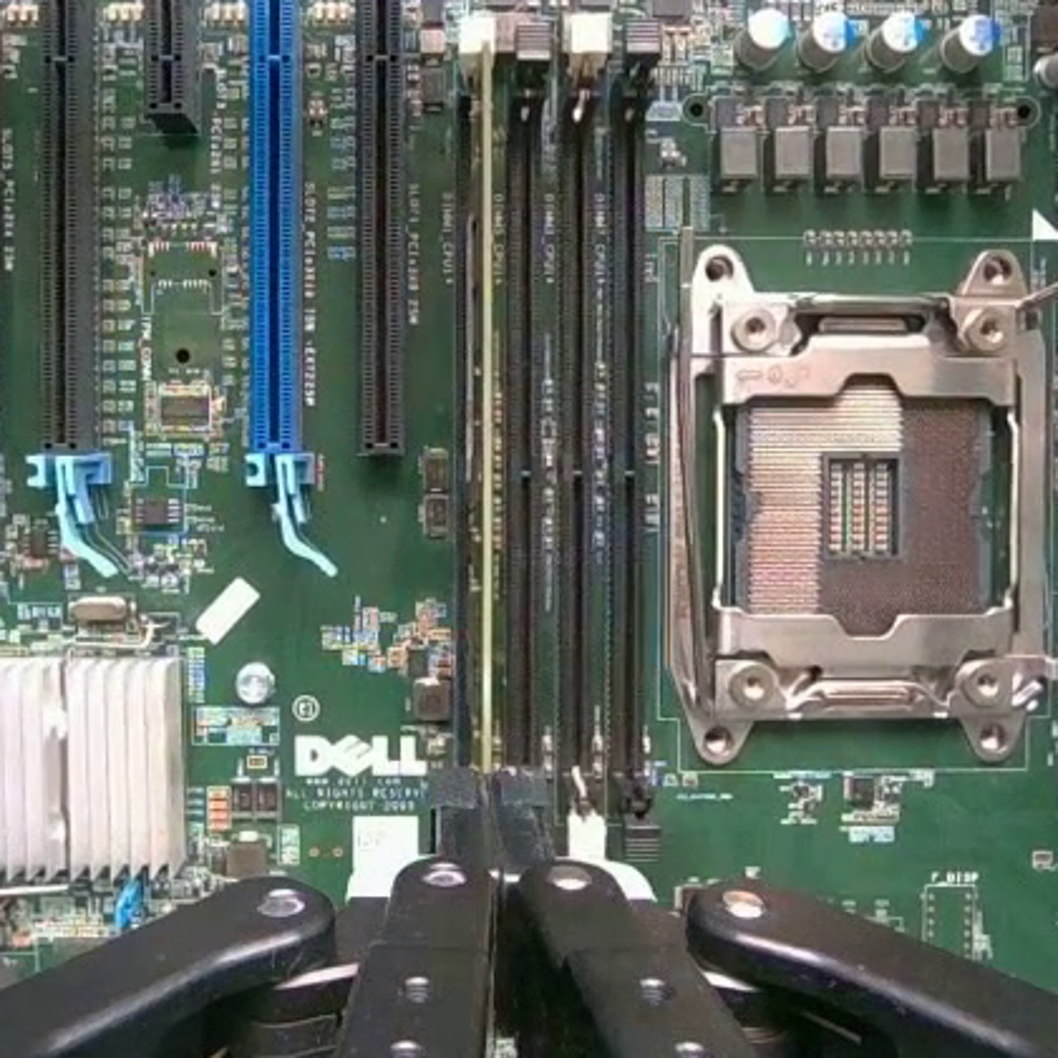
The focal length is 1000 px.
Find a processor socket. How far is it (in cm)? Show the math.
Location: (860, 444)
Endpoints: (857, 299), (860, 720)
Size in pixels = √((860 - 857)² + (720 - 299)²) = 421 px
True size ≈ 8.3 cm
Depth = focal length × true size / size in pixels = 1000 × 8.3 / 421 = 19.7 cm
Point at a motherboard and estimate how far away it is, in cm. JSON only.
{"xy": [668, 552], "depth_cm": 19.7}
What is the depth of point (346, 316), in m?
0.20
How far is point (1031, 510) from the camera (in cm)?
19.7
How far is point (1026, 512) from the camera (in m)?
0.20
